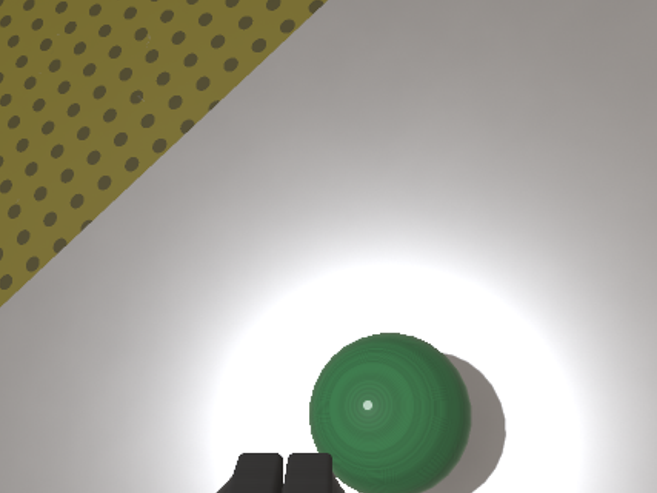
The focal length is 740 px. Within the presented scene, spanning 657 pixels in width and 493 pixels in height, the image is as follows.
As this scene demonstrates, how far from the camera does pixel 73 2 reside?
1.361ft

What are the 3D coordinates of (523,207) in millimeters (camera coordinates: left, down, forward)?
(-79, -16, 294)

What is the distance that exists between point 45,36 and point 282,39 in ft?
0.477

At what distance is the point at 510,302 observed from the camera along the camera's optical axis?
0.934ft

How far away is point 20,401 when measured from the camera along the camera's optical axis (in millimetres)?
344

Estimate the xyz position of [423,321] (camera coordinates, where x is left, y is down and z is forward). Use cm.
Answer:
(-3.8, 3.0, 29.3)

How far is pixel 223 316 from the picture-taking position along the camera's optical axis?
323 mm

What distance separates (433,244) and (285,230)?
0.220ft

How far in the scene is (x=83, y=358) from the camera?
13.39 inches

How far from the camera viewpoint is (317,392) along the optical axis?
9.82 inches

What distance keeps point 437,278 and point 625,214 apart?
0.076 meters

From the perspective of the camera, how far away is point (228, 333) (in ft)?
1.050

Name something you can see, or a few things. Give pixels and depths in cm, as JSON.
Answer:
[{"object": "ball", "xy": [390, 415], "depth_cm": 23.0}]

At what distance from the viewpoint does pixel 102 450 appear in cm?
32.2
